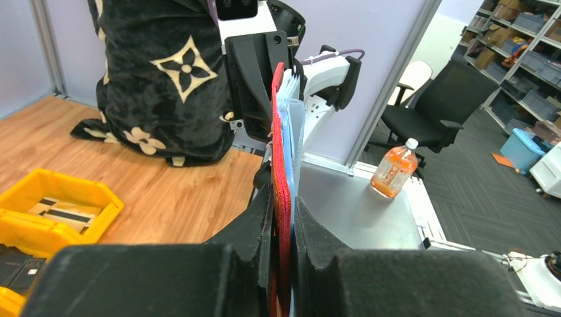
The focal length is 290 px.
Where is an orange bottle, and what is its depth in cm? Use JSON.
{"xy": [398, 164], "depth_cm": 85.5}
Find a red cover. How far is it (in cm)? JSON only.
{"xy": [283, 214], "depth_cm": 10.4}
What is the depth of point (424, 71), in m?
2.61
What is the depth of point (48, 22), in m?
0.82
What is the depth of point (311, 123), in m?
0.65
